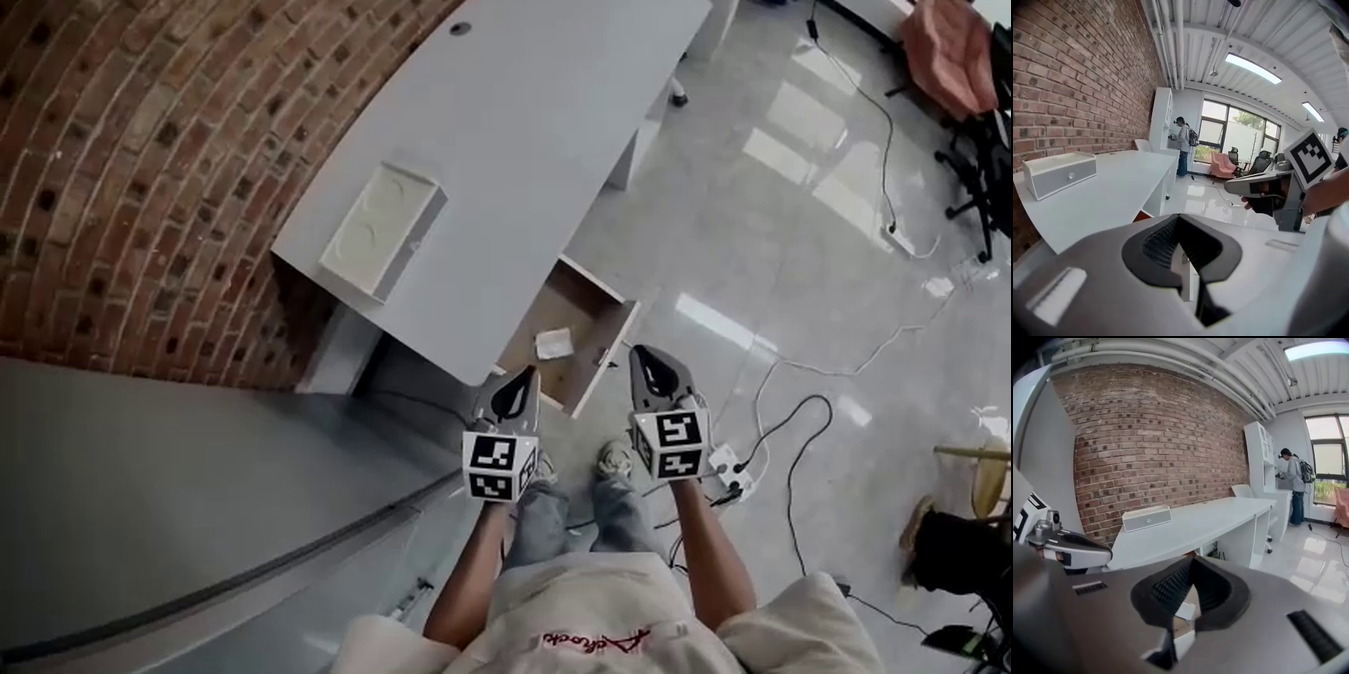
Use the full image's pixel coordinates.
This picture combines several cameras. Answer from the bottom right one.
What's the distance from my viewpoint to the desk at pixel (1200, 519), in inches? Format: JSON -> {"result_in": 20.9}
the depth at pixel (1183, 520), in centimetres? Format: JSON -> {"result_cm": 55.5}
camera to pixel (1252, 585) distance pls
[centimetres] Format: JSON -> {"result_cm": 4.5}
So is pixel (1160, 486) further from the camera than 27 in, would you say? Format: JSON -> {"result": true}
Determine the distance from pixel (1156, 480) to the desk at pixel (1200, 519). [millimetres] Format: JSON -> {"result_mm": 533}
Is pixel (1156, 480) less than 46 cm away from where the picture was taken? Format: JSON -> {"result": false}
